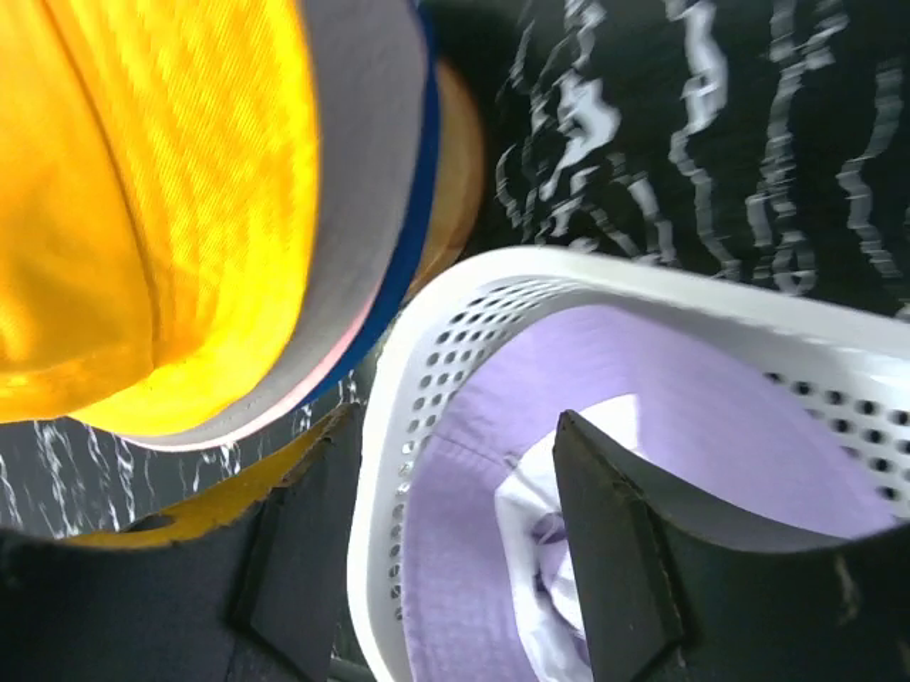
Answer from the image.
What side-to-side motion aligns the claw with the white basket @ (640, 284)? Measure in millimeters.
Looks like 61 millimeters to the right.
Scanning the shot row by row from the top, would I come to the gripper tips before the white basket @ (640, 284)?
No.
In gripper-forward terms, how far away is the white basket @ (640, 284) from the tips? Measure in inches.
I'd say 2.0 inches.
